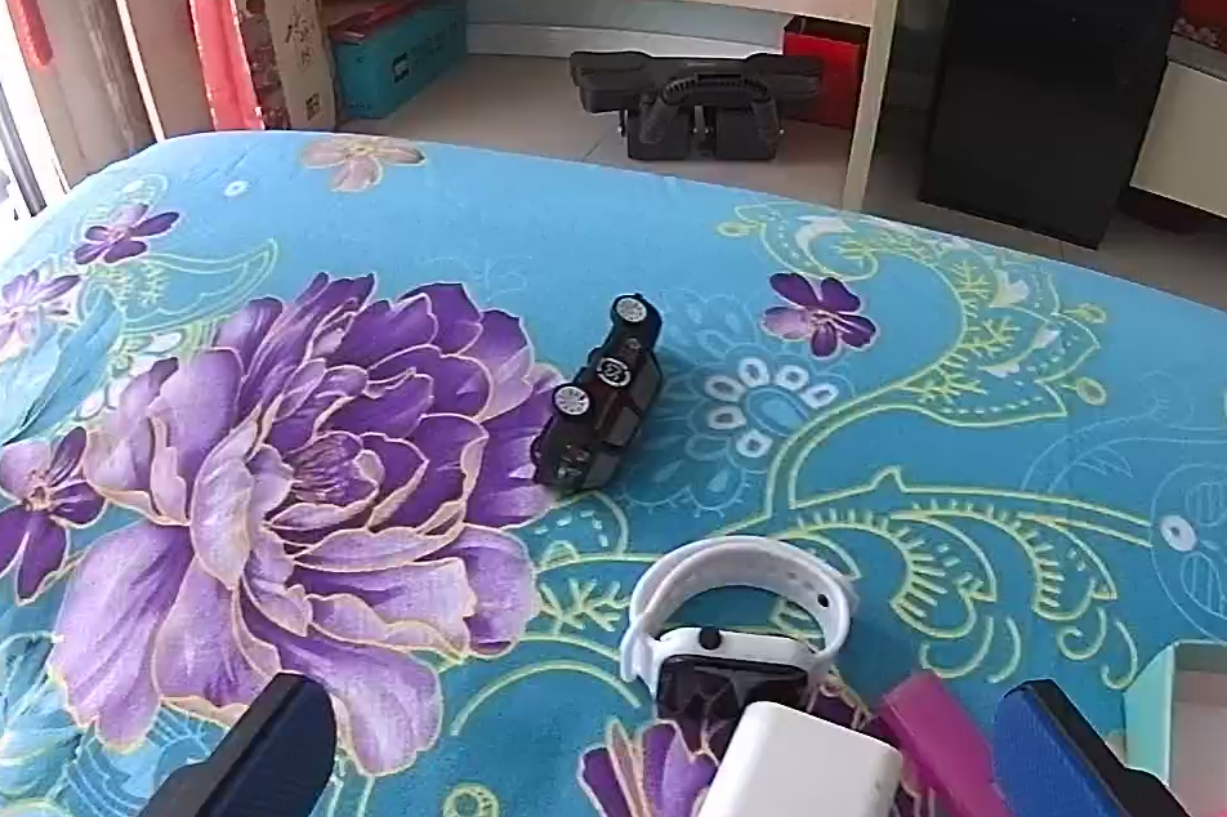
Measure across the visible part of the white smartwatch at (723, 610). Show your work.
Real size ≈ 6.0 cm
Edges: (629, 617), (852, 602)
Apparent size = √((852 - 629)² + (617 - 602)²) = 224 px
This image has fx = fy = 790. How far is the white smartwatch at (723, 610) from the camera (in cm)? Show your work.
Depth = focal length × real size / apparent size = 790 × 6.0 / 224 = 21.2 cm
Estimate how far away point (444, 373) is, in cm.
28.5
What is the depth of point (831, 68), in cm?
122.4
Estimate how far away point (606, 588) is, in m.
0.226
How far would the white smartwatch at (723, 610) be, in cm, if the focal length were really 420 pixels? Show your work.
Depth = focal length × real size / apparent size = 420 × 6.0 / 224 = 11.2 cm
